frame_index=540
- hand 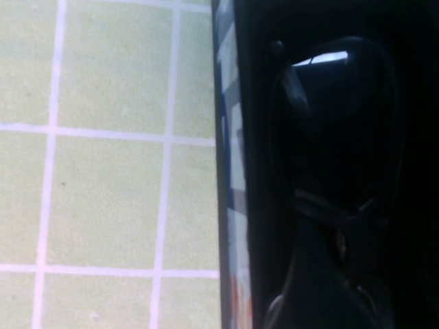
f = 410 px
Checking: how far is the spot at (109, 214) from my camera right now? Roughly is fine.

6 in

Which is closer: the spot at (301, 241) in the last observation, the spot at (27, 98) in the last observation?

the spot at (301, 241) in the last observation

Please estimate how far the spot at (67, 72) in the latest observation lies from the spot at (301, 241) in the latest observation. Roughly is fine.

4 in

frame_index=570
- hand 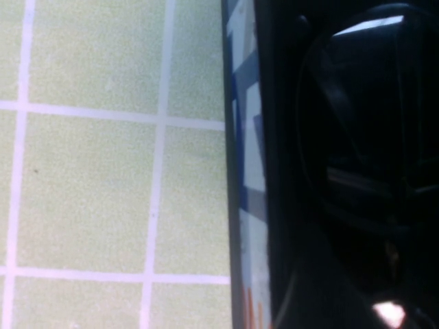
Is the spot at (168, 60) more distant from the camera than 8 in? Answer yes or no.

no

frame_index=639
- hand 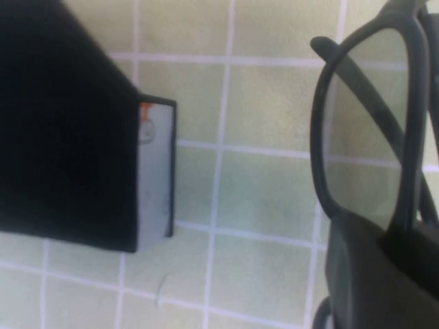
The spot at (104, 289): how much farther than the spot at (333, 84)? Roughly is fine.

2 in

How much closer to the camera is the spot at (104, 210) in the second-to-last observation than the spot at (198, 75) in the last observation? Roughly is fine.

3 in

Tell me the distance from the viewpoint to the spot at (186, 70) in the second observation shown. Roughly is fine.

5 in

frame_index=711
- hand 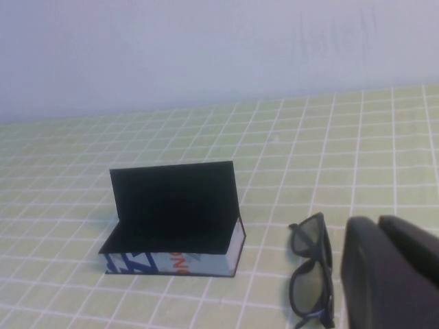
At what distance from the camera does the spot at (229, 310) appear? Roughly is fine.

17 in

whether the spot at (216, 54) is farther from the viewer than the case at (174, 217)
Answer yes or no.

yes

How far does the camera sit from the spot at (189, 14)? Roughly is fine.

30 in

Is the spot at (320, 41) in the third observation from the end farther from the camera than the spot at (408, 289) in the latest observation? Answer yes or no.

yes

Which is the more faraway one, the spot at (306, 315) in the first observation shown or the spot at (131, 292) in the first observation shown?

the spot at (131, 292) in the first observation shown

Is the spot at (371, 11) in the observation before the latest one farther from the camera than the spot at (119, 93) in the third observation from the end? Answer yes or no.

yes

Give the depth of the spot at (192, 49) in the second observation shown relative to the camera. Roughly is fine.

5 in

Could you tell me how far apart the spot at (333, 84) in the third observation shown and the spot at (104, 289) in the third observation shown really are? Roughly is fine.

7 in

